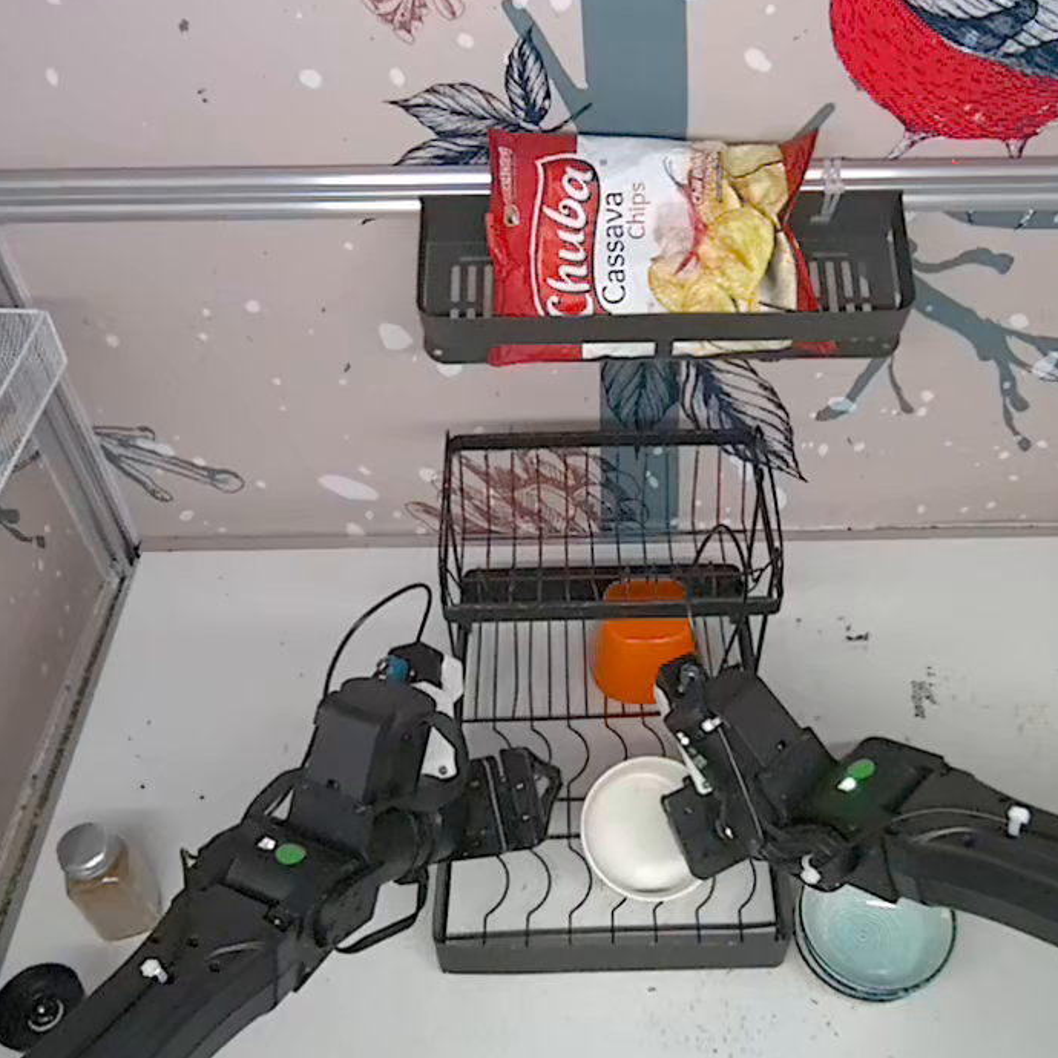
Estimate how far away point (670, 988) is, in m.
0.904
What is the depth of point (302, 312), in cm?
107.0
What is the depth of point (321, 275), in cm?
103.5
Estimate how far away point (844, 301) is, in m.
0.947
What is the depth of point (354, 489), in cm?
122.7
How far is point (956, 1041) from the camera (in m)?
0.892
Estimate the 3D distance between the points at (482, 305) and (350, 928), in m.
0.554
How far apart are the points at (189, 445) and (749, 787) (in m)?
0.795
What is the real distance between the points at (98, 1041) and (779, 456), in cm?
91.7
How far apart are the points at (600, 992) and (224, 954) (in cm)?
44.1
